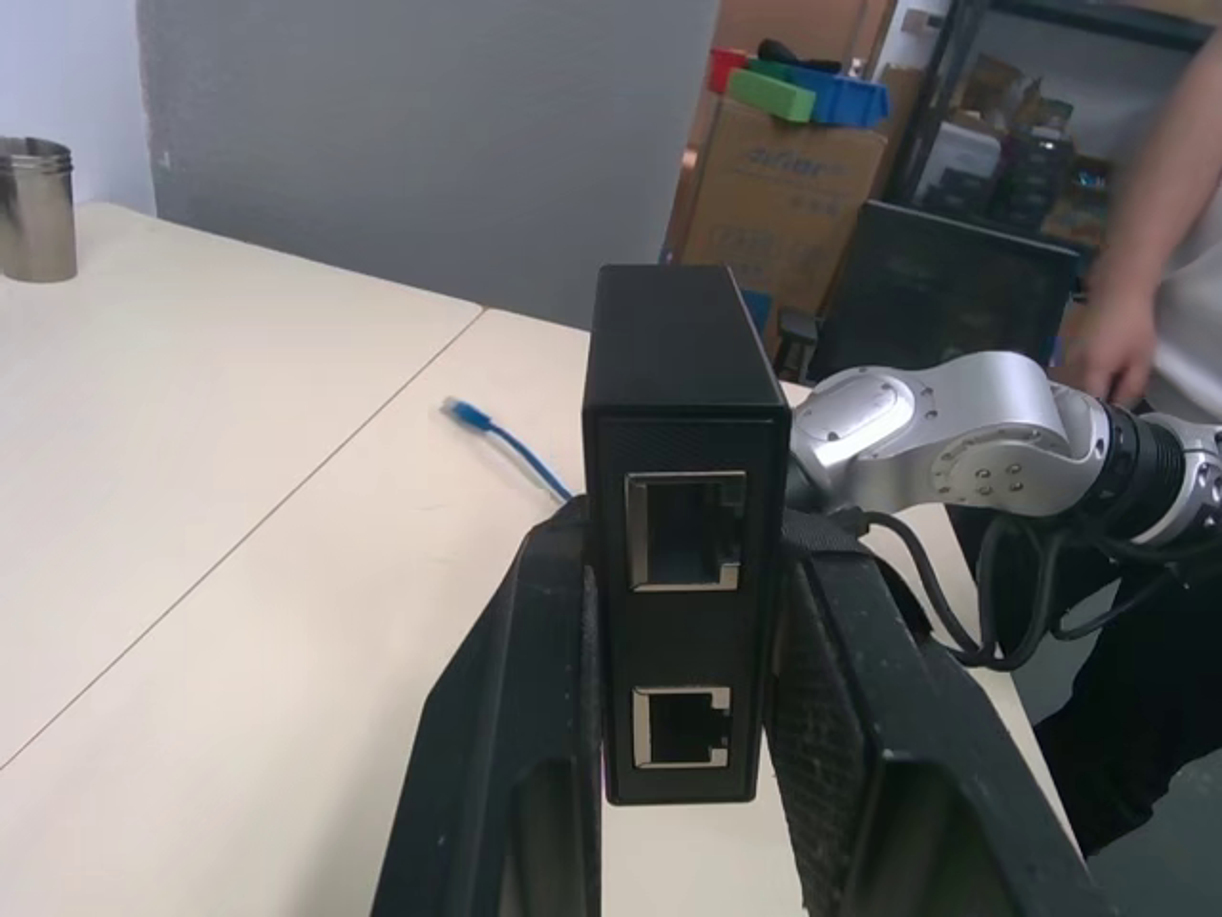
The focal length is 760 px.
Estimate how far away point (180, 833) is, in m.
0.236
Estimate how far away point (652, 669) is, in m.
0.085
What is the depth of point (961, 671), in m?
0.064
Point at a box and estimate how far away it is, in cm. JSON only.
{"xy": [678, 383], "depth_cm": 7.8}
